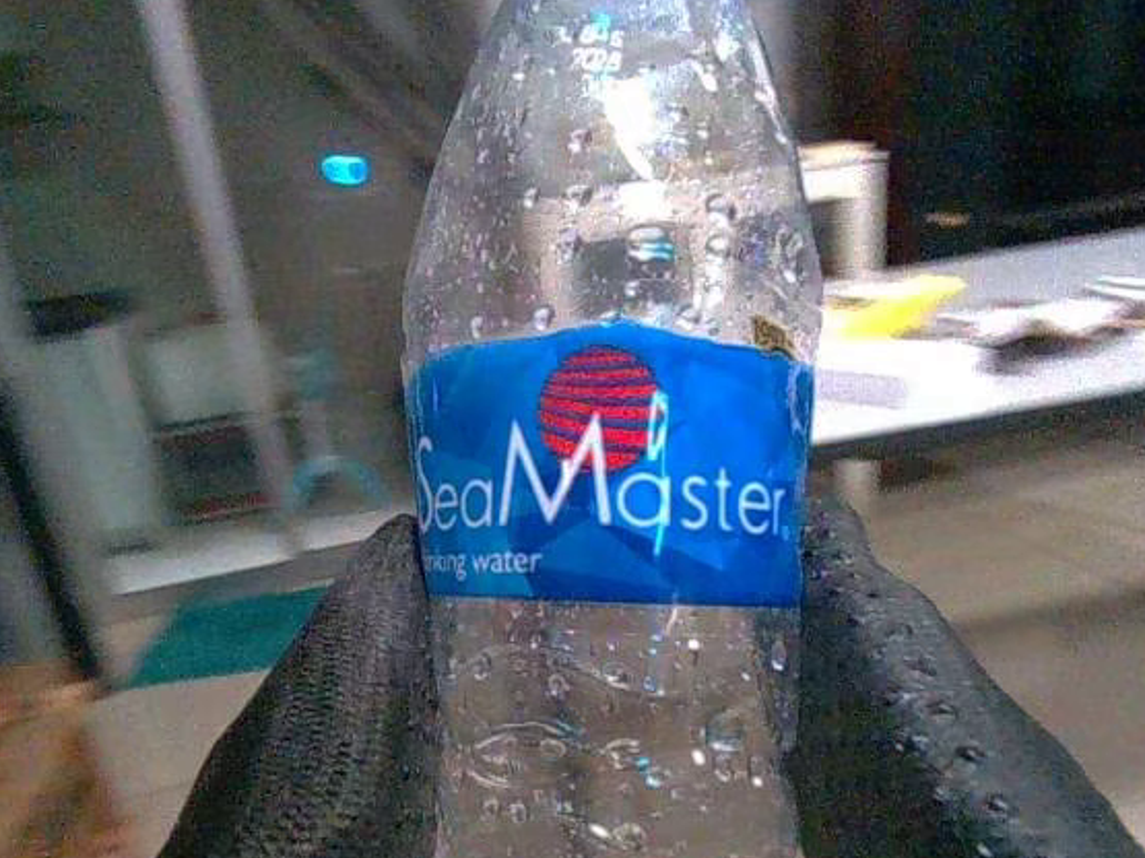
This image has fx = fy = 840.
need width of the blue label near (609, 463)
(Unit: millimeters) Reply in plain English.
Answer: The physical width of the blue label near (609, 463) comes out to 25 millimeters.
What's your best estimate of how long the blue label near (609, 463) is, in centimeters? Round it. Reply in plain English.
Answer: The true length of the blue label near (609, 463), not its pixel size, is 4 centimeters.
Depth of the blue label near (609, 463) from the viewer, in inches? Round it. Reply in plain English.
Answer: In this image, the depth of the blue label near (609, 463) is roughly 3 inches.
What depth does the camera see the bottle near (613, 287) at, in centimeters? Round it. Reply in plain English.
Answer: From where the picture was taken, the bottle near (613, 287) is about 8 centimeters away.
